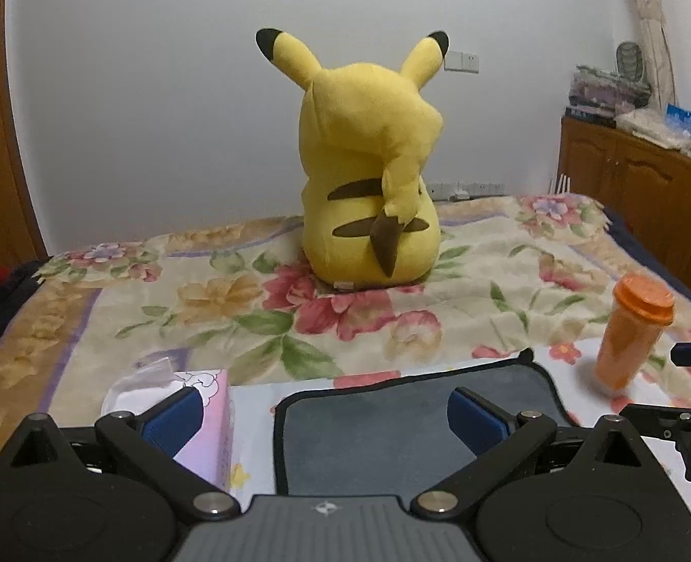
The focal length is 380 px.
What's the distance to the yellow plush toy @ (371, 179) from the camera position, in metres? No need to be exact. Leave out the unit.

0.55

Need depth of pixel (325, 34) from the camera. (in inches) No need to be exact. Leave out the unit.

49

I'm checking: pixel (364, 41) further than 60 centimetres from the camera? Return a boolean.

True

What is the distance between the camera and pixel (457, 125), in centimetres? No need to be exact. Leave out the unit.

152

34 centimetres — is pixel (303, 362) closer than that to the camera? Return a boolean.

False

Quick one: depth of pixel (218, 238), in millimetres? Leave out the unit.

787

